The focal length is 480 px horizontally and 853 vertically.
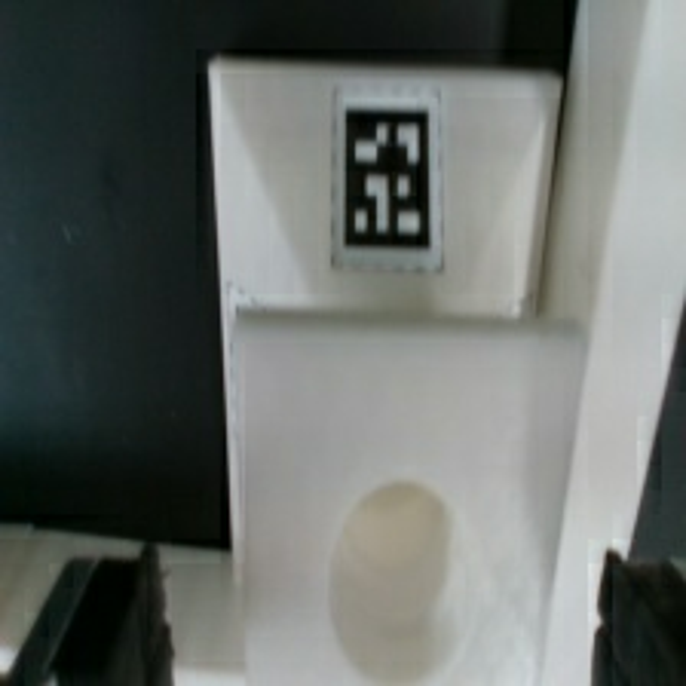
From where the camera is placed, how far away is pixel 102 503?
14.9 cm

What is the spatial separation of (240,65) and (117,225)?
0.139 feet

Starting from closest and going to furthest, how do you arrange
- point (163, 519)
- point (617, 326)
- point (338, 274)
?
point (617, 326), point (338, 274), point (163, 519)

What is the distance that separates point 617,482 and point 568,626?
0.025 metres

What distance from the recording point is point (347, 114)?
0.121m

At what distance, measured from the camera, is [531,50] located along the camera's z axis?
0.401 ft

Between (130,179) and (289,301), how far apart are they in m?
0.045

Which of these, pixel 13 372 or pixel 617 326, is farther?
pixel 13 372

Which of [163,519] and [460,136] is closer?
[460,136]

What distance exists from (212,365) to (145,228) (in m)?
0.028

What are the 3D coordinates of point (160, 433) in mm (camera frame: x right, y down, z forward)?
(-56, 16, 144)

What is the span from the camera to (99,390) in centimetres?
14.1

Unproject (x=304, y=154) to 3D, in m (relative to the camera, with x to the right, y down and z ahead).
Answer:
(-0.011, -0.026, 0.123)

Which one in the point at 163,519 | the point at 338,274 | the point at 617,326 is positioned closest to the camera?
the point at 617,326

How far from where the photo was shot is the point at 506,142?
12.1 cm

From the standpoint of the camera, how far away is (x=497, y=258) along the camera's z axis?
127 mm

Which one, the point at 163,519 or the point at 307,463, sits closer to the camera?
the point at 307,463

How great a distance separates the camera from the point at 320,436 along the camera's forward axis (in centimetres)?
10.6

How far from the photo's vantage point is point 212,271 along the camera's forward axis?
0.438 ft

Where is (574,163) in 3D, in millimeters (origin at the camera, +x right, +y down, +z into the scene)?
(54, -24, 117)

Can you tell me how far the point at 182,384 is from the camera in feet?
0.463

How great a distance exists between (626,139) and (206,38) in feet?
0.314

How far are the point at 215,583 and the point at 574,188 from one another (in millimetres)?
114
